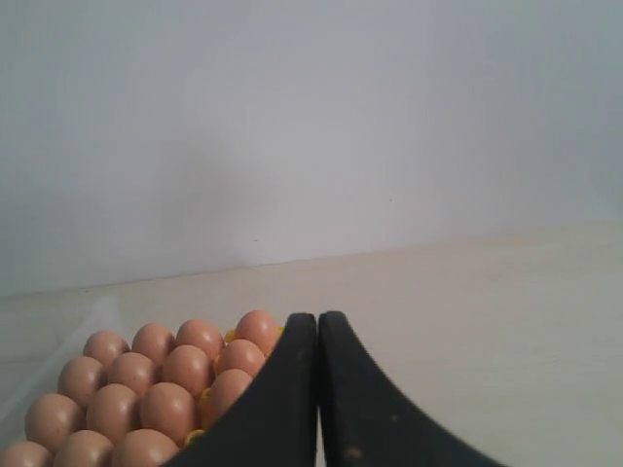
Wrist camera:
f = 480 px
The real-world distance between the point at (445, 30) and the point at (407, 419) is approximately 24.2 in.
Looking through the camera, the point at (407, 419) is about 2.8 in away.
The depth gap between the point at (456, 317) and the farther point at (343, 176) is 5.9 in.
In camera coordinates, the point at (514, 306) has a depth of 21.2 in.
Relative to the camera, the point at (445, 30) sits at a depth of 23.9 in.
